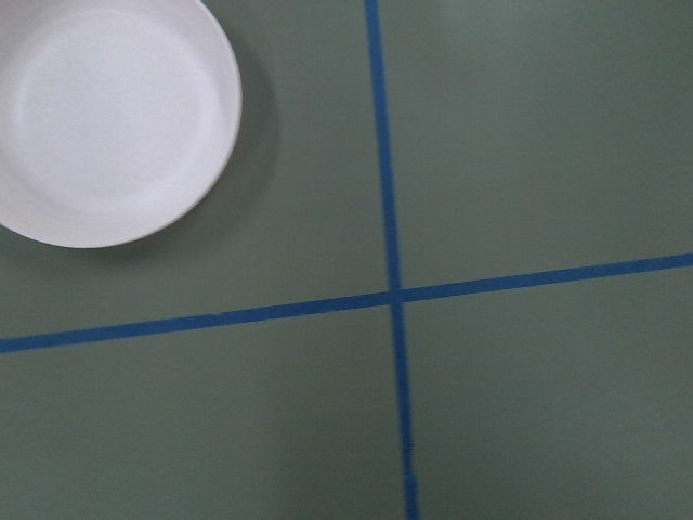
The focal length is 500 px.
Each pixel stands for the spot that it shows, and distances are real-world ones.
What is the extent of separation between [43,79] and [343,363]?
0.954ft

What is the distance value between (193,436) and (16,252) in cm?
18.2

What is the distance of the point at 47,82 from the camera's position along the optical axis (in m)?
0.346

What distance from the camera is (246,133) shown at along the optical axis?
0.369m

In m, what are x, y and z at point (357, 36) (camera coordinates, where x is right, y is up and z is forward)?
(0.008, 0.169, 0.375)

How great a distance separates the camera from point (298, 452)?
1.231 ft

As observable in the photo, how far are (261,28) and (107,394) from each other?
290 mm

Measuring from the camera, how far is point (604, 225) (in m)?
0.392

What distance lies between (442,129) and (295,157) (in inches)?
4.46

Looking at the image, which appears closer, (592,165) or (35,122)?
(35,122)

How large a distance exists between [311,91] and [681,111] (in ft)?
0.960

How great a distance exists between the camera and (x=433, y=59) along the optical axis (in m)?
0.380

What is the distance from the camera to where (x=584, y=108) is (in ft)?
1.278

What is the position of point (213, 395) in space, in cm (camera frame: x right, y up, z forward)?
(-9.8, -9.8, 37.0)

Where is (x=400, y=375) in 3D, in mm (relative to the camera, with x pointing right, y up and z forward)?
(40, -86, 380)

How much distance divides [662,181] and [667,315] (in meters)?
0.106

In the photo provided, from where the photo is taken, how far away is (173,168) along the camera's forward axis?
35.4cm

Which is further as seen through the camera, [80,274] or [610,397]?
[610,397]

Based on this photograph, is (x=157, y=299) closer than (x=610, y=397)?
Yes

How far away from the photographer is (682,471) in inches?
15.66

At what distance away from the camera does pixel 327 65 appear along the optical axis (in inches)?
14.69
